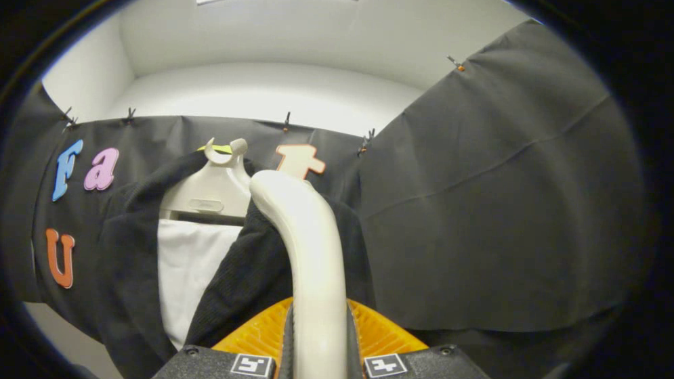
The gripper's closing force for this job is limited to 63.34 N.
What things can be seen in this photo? Dark garment, white cloth, pale hanger, colourful letters, black sheeting, clips, gripper
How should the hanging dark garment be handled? Gently, without pulling it off the hanger
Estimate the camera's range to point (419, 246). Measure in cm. 48.4
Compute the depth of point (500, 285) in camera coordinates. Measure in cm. 25.9
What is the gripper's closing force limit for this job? 63.34 N
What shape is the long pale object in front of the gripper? It is a long, smooth bar that curves over to one side at its rounded top.
